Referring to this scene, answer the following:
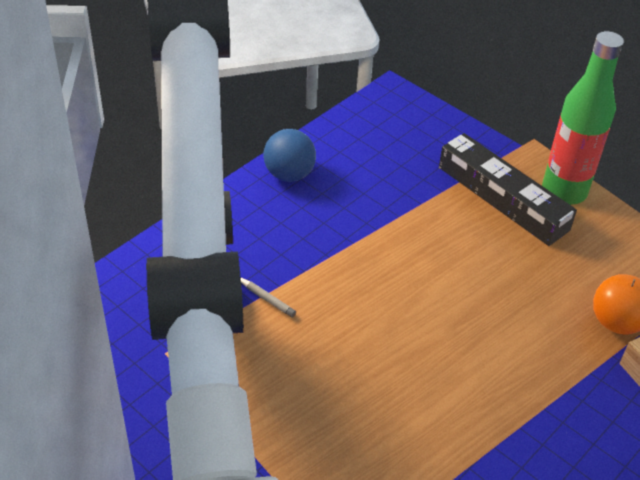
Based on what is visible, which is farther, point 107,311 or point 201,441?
point 107,311

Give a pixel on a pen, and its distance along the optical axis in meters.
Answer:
(269, 298), 1.117 meters

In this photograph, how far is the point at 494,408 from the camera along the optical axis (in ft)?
3.40

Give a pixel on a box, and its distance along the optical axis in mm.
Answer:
(507, 189), 1214 mm

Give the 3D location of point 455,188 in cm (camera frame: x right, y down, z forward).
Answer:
(17.4, -6.6, 126.8)

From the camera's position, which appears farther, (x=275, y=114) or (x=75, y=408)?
(x=275, y=114)

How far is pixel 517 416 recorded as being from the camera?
1.03m

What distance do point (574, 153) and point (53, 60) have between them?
76.8cm

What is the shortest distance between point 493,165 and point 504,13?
1.77 meters

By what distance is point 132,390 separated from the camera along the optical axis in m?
1.03

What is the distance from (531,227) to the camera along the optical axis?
1.21 meters

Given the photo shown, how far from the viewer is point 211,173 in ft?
2.30

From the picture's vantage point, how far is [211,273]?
25.65 inches

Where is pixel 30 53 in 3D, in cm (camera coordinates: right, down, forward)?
(-15.7, -10.1, 53.3)

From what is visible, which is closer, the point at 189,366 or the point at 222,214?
the point at 189,366

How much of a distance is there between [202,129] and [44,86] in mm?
166

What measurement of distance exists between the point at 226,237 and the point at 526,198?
15.66 inches

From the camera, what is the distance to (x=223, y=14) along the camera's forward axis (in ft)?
2.49

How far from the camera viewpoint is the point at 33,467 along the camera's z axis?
1.815 feet
